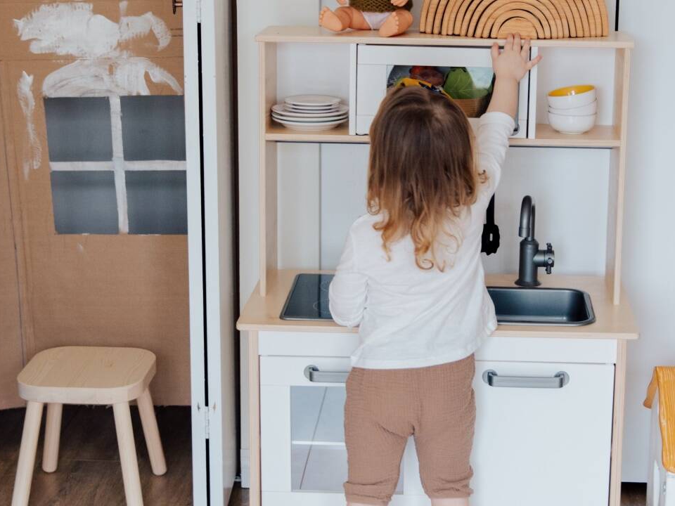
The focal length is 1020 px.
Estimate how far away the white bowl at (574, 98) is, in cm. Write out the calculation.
Edge pixels: (547, 100), (596, 94)
Physical size ≈ 11.9 cm
Size in pixels = √((596 - 547)² + (100 - 94)²) = 49 px
Distance from the camera = focal length · physical size / size in pixels = 1020 · 11.9 / 49 = 247.7 cm
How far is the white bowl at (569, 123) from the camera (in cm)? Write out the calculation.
Edge pixels: (548, 121), (595, 122)
Physical size ≈ 11.5 cm
Size in pixels = √((595 - 548)² + (122 - 121)²) = 47 px
Distance from the camera = focal length · physical size / size in pixels = 1020 · 11.5 / 47 = 249.6 cm
